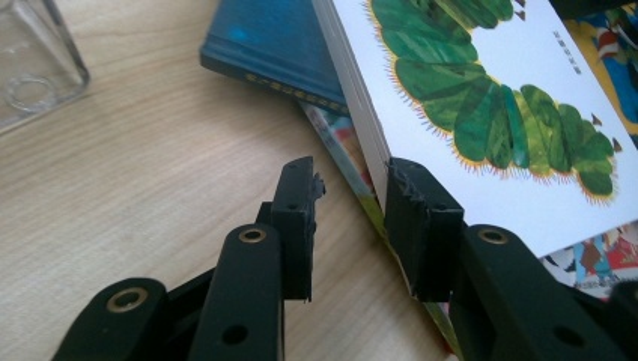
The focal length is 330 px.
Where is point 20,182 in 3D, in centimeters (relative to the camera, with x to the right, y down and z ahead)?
(-10.2, 0.1, 11.1)

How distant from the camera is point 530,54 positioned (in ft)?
0.492

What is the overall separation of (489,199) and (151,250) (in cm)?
11.5

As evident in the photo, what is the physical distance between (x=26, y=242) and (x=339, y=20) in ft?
0.421

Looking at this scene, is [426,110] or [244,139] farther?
[244,139]

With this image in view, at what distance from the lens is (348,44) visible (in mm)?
109

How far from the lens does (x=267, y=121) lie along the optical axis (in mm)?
147

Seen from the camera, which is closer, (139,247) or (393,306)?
(139,247)

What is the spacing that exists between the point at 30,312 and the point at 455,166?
0.140 m

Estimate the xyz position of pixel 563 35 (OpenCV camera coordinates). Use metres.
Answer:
(0.124, -0.073, 0.163)

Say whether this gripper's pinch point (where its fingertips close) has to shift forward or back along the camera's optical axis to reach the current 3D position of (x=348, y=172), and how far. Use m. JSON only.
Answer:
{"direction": "forward", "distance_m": 0.020}

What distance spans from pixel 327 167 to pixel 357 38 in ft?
0.191

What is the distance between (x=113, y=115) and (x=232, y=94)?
48mm

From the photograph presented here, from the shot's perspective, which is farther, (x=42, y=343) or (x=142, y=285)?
(x=42, y=343)

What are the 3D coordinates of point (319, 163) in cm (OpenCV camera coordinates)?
(0.1, -0.8, 14.8)

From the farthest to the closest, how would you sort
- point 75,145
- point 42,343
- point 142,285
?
1. point 75,145
2. point 42,343
3. point 142,285

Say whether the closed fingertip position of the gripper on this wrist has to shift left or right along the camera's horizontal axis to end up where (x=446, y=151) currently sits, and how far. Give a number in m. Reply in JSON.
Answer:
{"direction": "right", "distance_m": 0.029}

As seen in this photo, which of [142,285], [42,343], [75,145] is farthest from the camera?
[75,145]

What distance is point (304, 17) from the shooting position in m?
0.138

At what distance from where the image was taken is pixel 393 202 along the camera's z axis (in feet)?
0.299

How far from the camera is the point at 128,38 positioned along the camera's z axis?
141 millimetres

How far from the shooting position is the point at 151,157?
127 millimetres

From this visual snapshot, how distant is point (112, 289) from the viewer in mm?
59

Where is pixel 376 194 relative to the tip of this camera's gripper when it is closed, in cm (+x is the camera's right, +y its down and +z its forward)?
(1.2, -0.1, 1.2)

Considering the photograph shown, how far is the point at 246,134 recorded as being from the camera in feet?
0.466

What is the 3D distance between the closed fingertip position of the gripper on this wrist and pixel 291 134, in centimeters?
5.1

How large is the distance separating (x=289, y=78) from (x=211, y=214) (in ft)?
0.199
